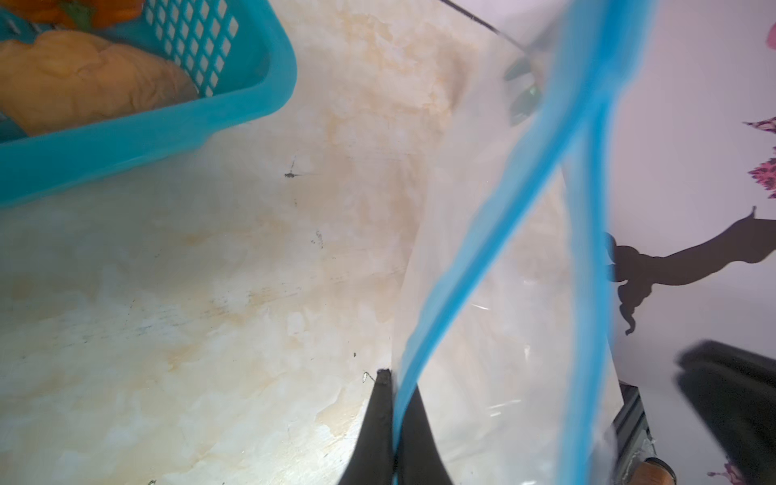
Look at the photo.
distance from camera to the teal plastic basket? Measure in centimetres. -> 15.5 centimeters
